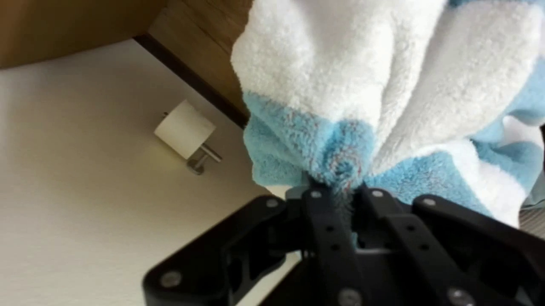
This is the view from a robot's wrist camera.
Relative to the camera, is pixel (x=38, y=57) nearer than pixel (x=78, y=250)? No
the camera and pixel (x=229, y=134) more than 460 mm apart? Yes
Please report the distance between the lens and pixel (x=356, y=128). About 134 mm from the camera.
